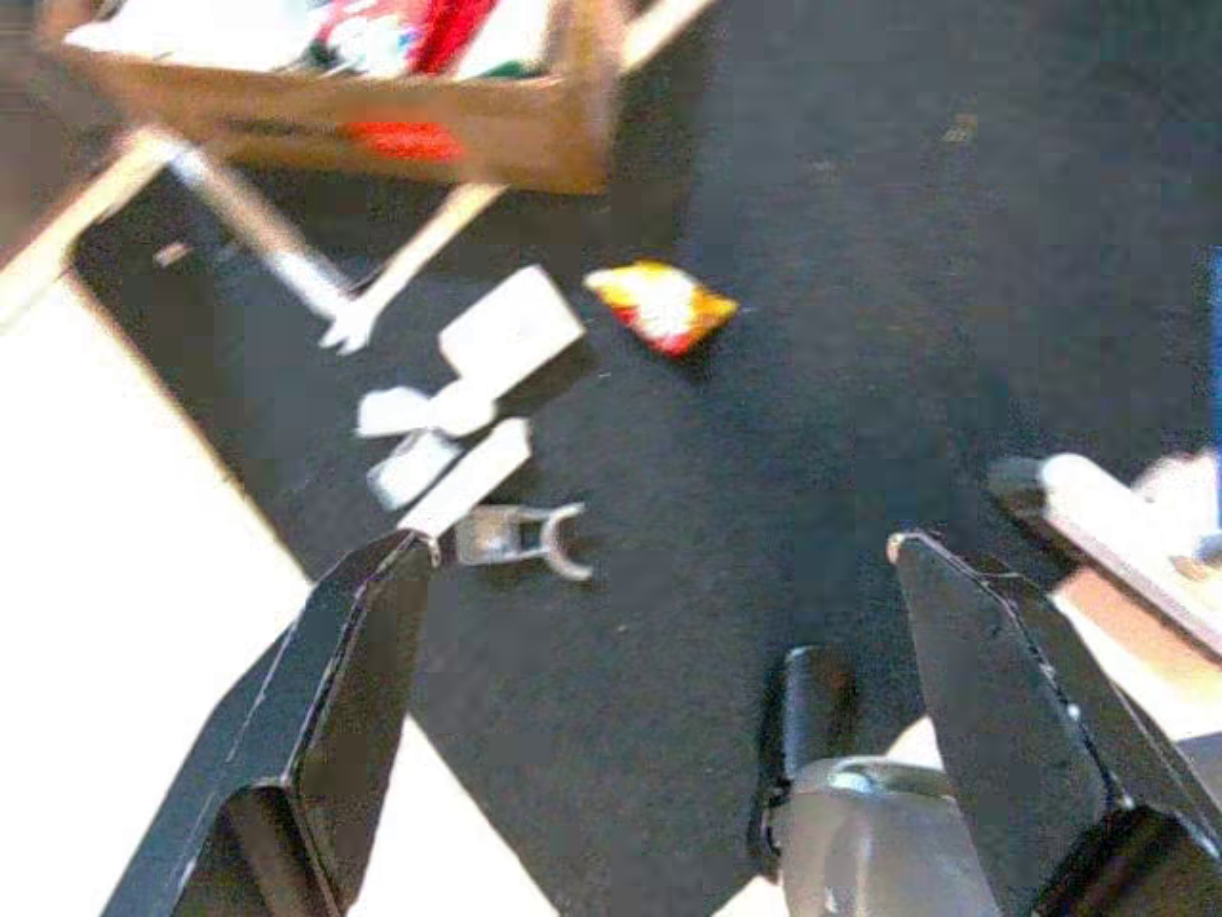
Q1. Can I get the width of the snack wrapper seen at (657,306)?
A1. The snack wrapper seen at (657,306): about 7.1 centimeters.

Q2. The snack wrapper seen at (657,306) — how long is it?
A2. 12.0 centimeters or so.

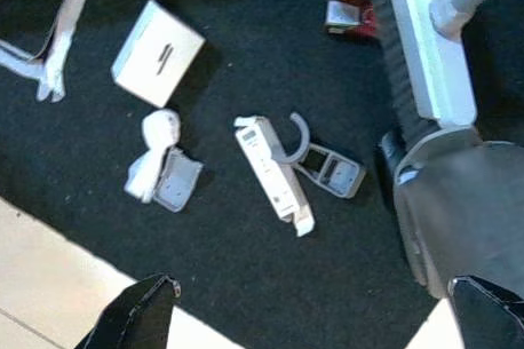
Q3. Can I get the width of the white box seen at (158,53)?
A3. The white box seen at (158,53): about 7.9 centimeters.

